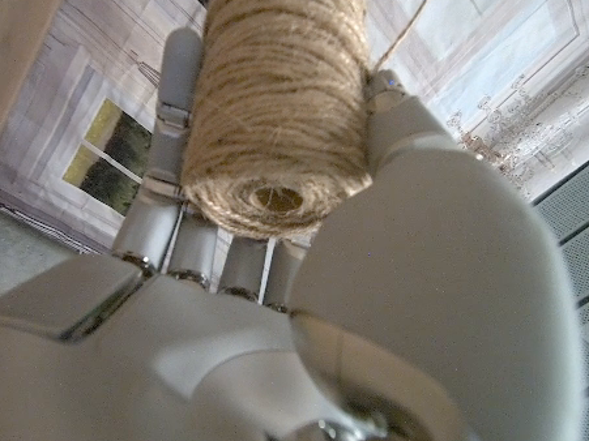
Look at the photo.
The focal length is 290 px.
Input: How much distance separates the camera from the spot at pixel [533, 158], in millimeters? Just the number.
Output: 621
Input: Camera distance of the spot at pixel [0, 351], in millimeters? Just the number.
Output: 45
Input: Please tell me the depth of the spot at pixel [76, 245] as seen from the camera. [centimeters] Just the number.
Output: 54.3
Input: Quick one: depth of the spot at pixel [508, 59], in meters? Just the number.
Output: 0.517
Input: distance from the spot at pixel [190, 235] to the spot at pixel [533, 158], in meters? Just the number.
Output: 0.725
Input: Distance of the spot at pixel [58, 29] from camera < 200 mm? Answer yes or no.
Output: no
